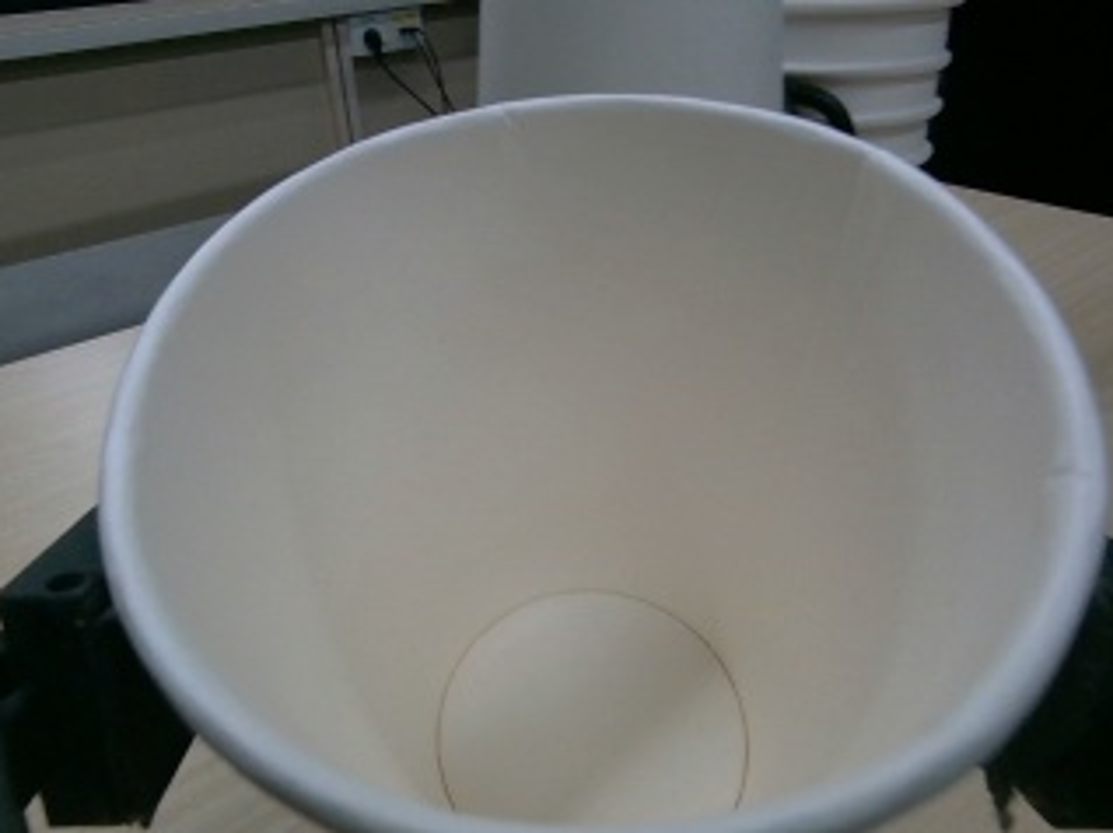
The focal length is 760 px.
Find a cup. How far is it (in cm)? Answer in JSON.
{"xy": [607, 474], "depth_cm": 12.5}
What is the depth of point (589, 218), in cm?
9.6
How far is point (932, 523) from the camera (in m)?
0.075
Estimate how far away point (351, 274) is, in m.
0.092
